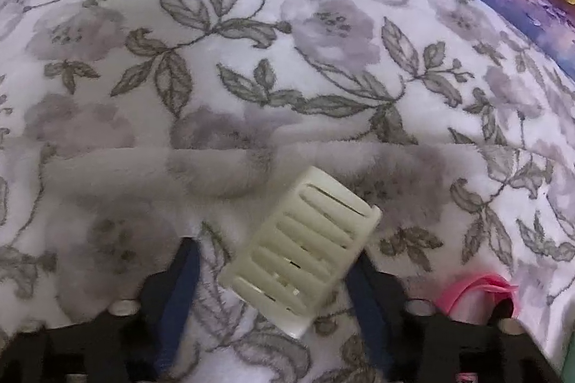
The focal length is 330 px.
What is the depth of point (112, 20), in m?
0.180
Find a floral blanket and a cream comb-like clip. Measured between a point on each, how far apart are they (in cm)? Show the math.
Floral blanket: at (118, 72), depth ≈ 16.6 cm
Cream comb-like clip: at (318, 229), depth ≈ 10.4 cm
Offset across the image ≈ 12.3 cm
Depth offset = 16.6 - 10.4 = 6.2 cm
Distance = sqrt(offset across the image^2 + depth offset^2) = sqrt(12.3^2 + 6.2^2) = 13.8 cm
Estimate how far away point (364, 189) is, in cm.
15.7
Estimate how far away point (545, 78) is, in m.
0.224
